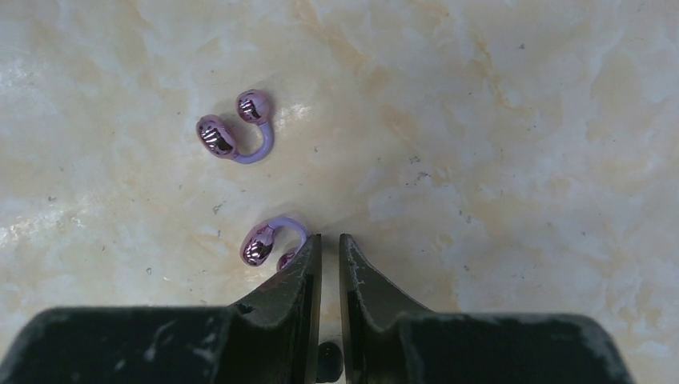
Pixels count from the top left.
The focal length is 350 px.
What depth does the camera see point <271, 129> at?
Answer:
0.14 metres
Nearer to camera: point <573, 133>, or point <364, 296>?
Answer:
point <364, 296>
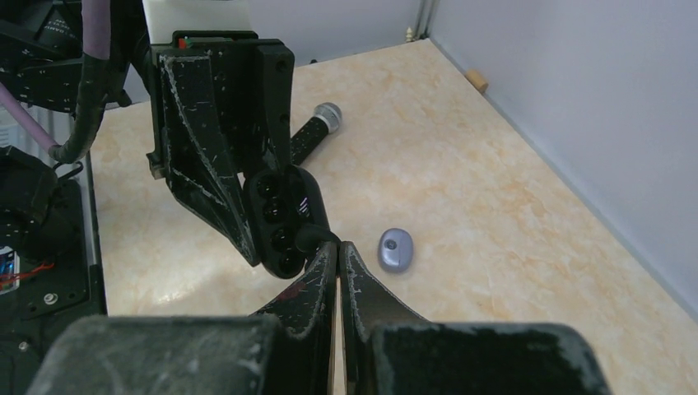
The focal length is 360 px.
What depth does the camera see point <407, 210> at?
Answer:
0.55 metres
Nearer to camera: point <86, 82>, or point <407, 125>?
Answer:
point <86, 82>
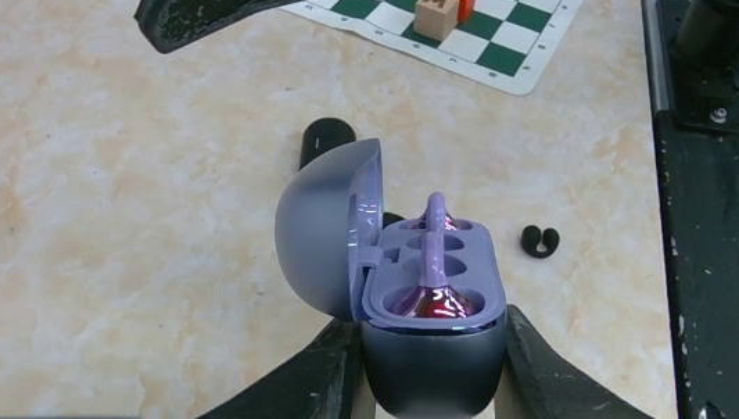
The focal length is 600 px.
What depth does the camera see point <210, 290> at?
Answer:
0.39 metres
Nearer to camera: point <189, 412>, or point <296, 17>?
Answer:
point <189, 412>
